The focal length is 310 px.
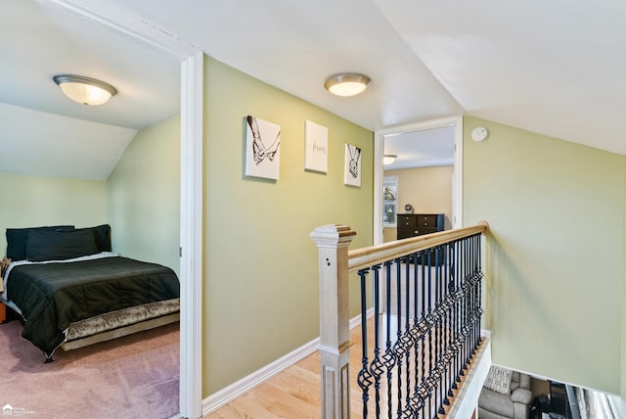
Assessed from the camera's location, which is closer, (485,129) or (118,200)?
(485,129)

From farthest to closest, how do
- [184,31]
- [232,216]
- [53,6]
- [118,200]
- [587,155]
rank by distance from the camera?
[118,200]
[587,155]
[232,216]
[184,31]
[53,6]

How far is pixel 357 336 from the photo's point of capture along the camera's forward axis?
2.94 metres

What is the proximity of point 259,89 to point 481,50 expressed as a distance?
133 centimetres

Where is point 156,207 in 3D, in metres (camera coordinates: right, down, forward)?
(-1.74, -0.03, 3.46)

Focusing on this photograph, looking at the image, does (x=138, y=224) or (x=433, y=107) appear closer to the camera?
(x=433, y=107)

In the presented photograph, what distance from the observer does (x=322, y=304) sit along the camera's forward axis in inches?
38.6

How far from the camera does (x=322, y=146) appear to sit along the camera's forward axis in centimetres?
268

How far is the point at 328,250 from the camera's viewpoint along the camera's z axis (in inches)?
37.3

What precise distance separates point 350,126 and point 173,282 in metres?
2.34

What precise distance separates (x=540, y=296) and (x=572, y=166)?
1056 mm

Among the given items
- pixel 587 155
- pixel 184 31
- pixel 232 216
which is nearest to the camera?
pixel 184 31

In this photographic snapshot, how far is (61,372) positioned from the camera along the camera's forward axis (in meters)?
2.21

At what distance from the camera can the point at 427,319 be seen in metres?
1.55

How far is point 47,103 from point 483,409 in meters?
6.69

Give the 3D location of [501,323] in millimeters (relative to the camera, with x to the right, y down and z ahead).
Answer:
(1642, 994, 2701)

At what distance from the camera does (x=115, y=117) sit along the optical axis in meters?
3.33

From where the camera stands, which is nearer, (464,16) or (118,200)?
(464,16)

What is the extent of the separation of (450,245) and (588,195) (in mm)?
1301

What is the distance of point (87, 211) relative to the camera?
4168mm

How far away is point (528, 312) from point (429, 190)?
493 cm

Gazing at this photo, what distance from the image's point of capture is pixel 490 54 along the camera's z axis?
1489 millimetres

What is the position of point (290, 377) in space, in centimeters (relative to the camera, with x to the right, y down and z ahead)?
(-16, 118, 217)
